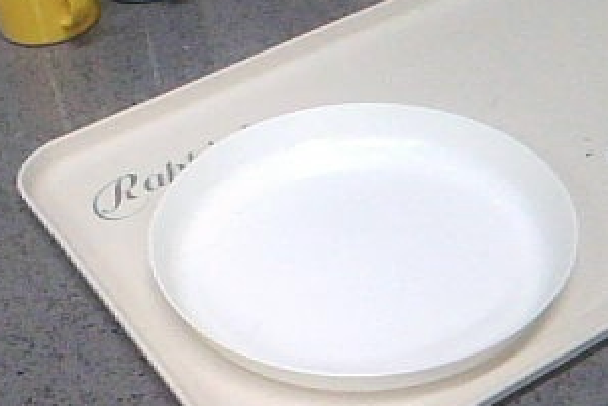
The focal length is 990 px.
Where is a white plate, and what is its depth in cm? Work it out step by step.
Location: (362, 245)
Opposite edges: (150, 246), (574, 246)
Span in the image = 574 - 150 = 424 px
Real span ≈ 18.1 cm
Depth = focal length · real span / span in the image = 990 · 18.1 / 424 = 42.3 cm
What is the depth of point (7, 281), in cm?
46.4
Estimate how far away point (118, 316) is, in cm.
42.2
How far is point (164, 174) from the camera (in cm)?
50.7
